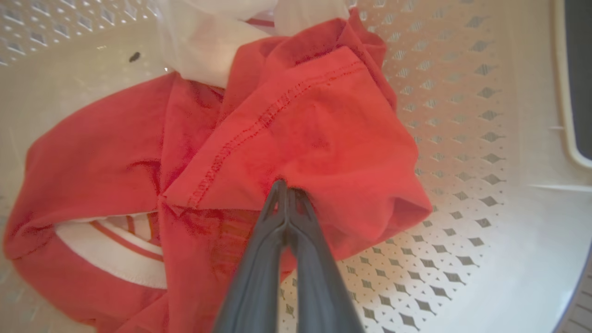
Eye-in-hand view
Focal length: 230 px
1. Tell me how far into the scene the point at <459, 210> sits, measured from the camera. Report lengths in millimetres.
138mm
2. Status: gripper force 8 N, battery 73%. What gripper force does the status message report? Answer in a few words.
8 N
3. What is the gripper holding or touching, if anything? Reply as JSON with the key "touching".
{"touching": "red cloth"}
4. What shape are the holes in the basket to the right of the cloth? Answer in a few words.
Small diamonds
5. What's the z-distance of the cream plastic basket at <463, 138> from the camera? Report lengths in millimetres.
129mm
6. is the point at <99, 193> further away than 300mm from cam
(yes/no)
no
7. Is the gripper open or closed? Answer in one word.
Closed
